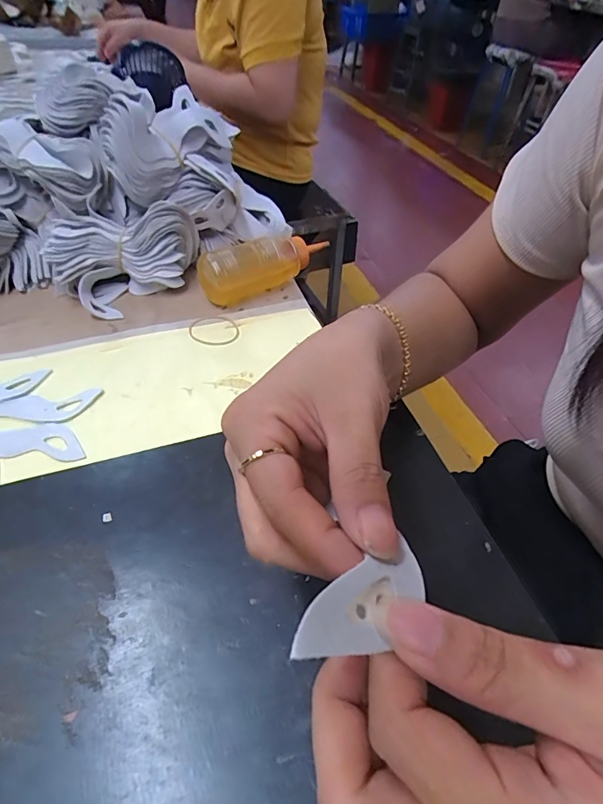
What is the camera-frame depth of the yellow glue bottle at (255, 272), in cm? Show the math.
Edge pixels: (198, 281), (329, 243)
True span across the line of sight ≈ 14.2 cm
Span in the image = √((329 − 198)² + (281 − 243)²) = 136 px
Focal length ≈ 450 px
Depth = focal length × true span ÷ span in the image = 450 × 14.2 ÷ 136 = 47.0 cm
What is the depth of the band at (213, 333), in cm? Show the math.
Edge pixels: (188, 335), (239, 328)
True span across the line of sight ≈ 4.9 cm
Span in the image = √((239 − 188)² + (335 − 328)²) = 51 px
Depth = focal length × true span ÷ span in the image = 450 × 4.9 ÷ 51 = 43.2 cm
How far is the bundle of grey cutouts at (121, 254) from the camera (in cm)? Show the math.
Edge pixels: (43, 254), (198, 254)
True span across the line of sight ≈ 15.5 cm
Span in the image = 198 − 43 = 155 px
Depth = focal length × true span ÷ span in the image = 450 × 15.5 ÷ 155 = 45.0 cm
